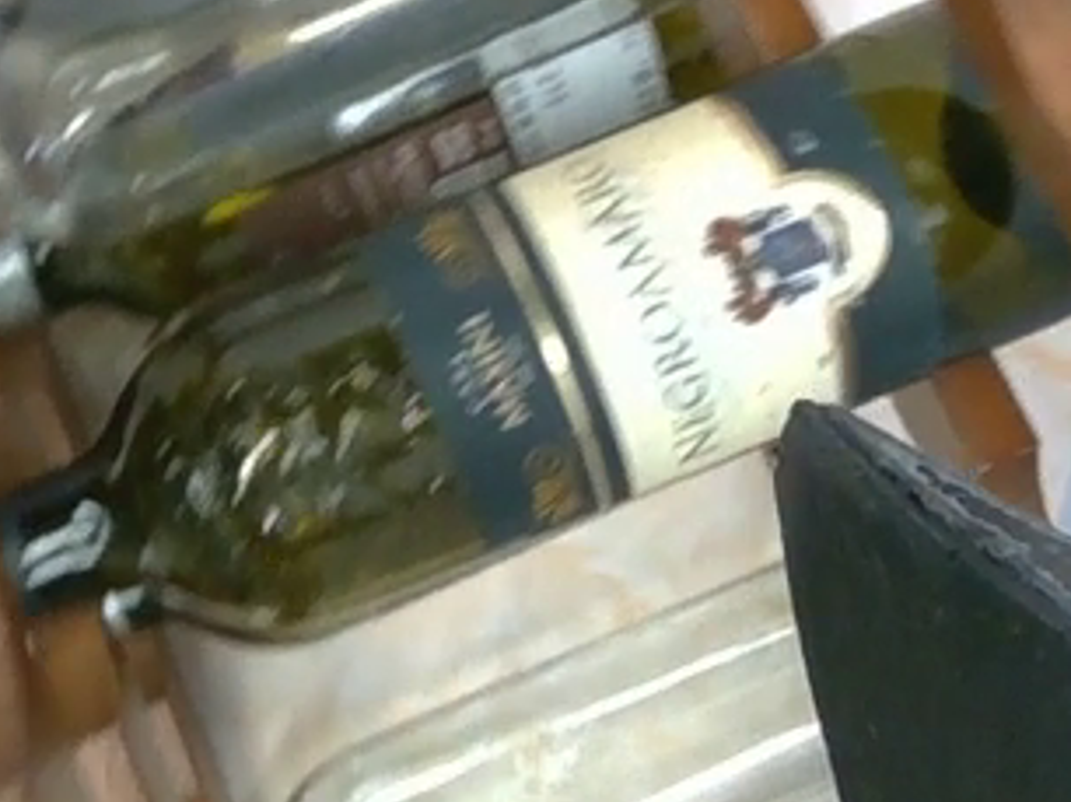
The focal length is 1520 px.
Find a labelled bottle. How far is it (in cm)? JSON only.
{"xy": [449, 390], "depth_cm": 28.8}
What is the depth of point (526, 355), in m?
0.288
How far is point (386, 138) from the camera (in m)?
0.410
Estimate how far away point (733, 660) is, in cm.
46.4
